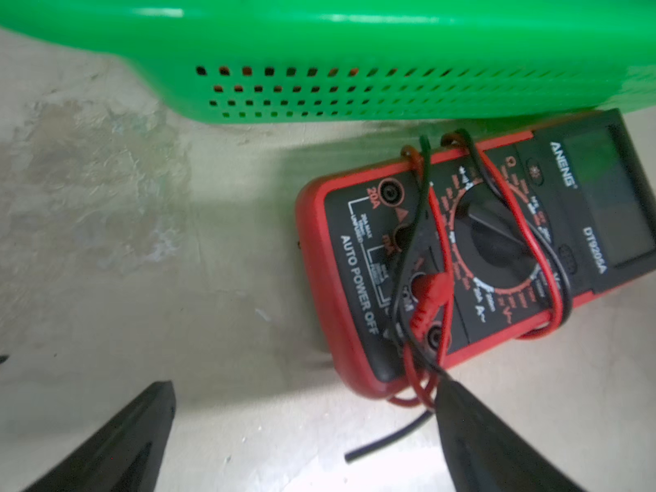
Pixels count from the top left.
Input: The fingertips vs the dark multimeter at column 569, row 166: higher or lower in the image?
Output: lower
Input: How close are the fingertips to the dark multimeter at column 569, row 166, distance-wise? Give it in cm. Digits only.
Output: 15.3
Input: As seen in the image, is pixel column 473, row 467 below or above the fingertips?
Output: below
